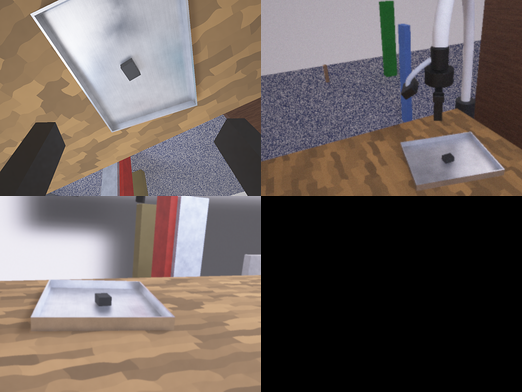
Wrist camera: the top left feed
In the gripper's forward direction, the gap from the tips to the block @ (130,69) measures 16.9 centimeters.
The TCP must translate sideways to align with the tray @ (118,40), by 2.1 centimeters left.
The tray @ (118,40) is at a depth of 22.9 centimeters.
